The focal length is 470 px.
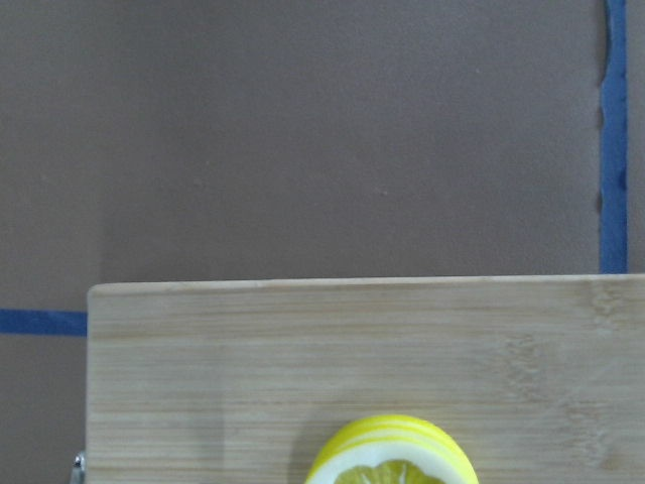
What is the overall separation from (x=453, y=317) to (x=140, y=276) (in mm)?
125

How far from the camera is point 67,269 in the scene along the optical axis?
194 millimetres

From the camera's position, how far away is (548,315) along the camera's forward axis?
0.534 feet

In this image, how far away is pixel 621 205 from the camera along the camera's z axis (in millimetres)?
181

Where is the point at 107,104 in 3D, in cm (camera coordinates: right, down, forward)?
(-9.2, -5.8, 19.7)

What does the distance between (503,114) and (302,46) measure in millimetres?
86

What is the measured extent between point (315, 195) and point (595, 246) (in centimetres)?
11.1

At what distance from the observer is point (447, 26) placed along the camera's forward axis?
0.190m

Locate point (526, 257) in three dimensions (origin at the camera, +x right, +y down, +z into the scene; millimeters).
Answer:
(79, 7, 182)

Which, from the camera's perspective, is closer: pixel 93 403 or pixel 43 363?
pixel 93 403

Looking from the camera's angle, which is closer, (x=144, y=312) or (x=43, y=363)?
(x=144, y=312)

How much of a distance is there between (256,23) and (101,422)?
0.168m

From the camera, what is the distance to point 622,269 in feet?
0.588

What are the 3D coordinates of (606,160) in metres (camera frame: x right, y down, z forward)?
(0.111, -0.031, 0.182)

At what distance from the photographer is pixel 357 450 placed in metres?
0.144

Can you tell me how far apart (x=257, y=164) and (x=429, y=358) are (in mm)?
101

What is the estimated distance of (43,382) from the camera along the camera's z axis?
191mm

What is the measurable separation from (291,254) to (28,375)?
12.0cm

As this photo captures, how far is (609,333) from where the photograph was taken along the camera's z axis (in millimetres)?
161

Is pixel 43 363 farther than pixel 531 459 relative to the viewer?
Yes

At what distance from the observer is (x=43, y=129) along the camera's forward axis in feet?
0.651
